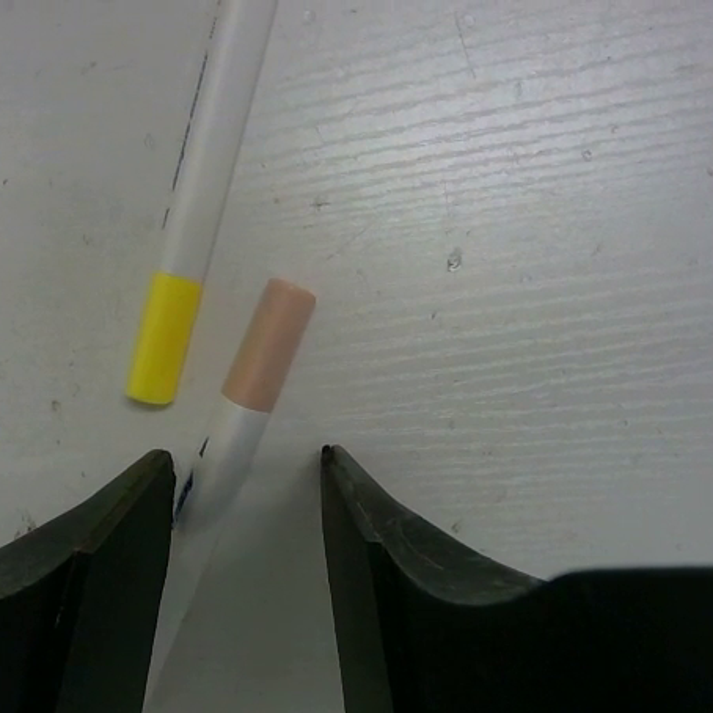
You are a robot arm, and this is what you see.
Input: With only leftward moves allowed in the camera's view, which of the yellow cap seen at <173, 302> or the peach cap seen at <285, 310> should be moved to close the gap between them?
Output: The peach cap.
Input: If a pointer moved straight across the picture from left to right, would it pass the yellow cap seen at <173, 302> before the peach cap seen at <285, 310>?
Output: Yes.
